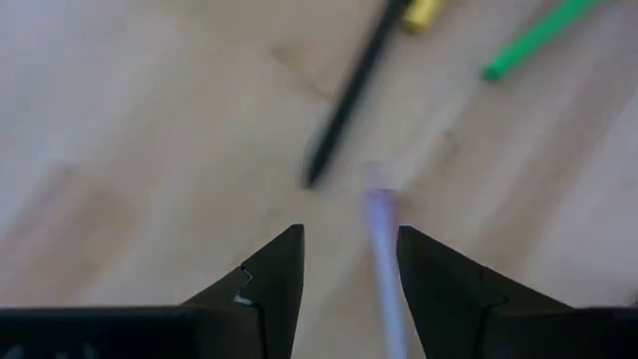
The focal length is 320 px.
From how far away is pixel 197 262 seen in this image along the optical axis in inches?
5.81

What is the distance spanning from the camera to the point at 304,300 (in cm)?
15.3

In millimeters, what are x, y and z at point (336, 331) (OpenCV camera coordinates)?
(7, 72, 156)

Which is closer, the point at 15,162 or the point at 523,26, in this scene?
the point at 15,162

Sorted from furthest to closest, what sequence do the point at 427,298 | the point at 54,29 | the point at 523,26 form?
1. the point at 523,26
2. the point at 54,29
3. the point at 427,298

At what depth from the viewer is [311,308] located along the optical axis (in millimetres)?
154

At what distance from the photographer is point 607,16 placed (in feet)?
0.545

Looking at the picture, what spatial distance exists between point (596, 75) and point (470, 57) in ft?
0.234

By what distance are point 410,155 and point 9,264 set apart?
0.611 feet

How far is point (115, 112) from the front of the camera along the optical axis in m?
0.142

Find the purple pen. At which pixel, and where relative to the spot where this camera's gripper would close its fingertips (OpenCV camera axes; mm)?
(382, 249), offset (19, 13, 47)

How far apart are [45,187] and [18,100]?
3.9 cm

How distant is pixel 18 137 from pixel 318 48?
137 millimetres

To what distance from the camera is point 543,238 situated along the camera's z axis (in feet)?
0.547

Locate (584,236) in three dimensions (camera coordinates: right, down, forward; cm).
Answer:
(13.9, 2.8, 16.9)

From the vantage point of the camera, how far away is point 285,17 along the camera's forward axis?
14.8cm

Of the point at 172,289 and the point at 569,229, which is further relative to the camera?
the point at 569,229

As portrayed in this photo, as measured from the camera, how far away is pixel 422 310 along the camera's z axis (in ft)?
0.278
